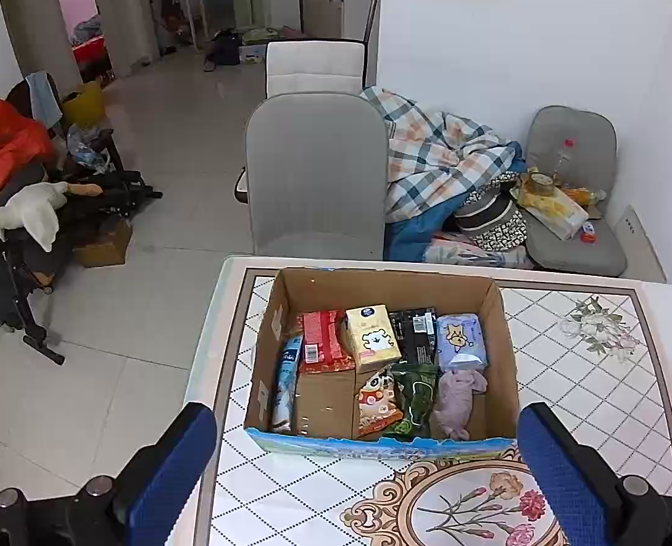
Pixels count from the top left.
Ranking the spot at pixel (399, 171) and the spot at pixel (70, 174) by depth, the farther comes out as the spot at pixel (70, 174).
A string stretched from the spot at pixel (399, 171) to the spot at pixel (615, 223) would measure 86.8cm.
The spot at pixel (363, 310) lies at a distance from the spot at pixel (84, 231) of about 172.7cm.
